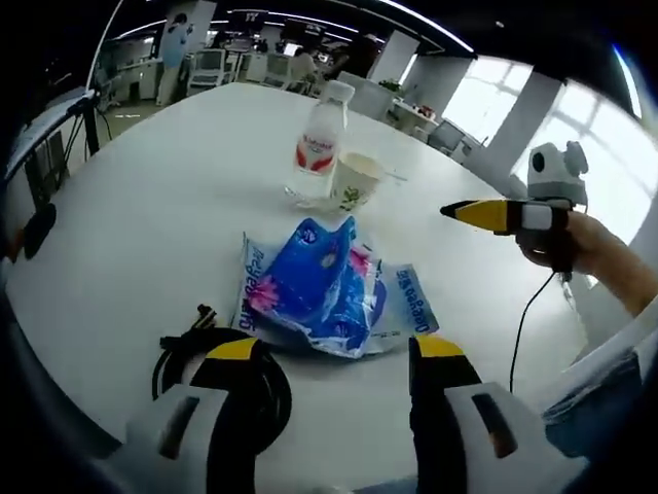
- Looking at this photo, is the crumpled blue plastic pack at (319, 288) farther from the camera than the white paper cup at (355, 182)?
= no
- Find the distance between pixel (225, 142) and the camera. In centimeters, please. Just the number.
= 35.5
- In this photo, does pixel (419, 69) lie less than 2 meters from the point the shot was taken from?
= no
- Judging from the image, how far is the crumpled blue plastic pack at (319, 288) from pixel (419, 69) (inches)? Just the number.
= 252.0
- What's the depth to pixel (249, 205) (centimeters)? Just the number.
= 27.0
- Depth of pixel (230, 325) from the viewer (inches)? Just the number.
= 6.0
